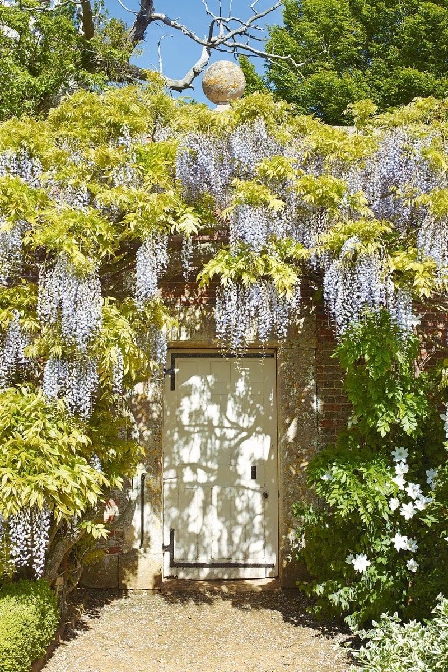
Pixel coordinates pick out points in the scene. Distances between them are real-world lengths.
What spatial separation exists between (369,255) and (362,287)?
21 centimetres

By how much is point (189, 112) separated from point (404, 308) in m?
2.04

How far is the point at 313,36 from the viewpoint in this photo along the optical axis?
1326 cm

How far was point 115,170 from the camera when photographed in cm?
391

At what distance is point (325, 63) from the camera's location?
12789 millimetres

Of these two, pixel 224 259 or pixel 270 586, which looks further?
pixel 270 586

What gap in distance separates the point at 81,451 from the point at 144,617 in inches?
58.4

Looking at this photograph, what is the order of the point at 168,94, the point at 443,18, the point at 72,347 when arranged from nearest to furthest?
1. the point at 72,347
2. the point at 168,94
3. the point at 443,18

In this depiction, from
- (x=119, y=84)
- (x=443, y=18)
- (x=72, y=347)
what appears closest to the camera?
(x=72, y=347)

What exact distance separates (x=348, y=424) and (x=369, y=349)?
69 cm

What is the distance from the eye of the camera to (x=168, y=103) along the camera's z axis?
4.33 meters

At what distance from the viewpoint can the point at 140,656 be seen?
374cm

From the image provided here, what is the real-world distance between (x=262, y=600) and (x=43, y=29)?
24.8 feet

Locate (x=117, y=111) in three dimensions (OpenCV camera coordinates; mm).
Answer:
(-723, -1532, 4074)

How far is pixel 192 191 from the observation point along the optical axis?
416cm

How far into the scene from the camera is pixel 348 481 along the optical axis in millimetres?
3896

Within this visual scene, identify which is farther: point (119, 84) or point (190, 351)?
point (119, 84)

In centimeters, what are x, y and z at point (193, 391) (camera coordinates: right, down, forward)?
(-26, 48, 515)

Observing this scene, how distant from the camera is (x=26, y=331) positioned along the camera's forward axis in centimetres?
374

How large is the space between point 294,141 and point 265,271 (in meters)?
0.97

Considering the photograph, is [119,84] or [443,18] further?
[443,18]

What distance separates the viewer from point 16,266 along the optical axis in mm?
3842

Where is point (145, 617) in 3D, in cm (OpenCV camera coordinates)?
(-57, 204, 433)
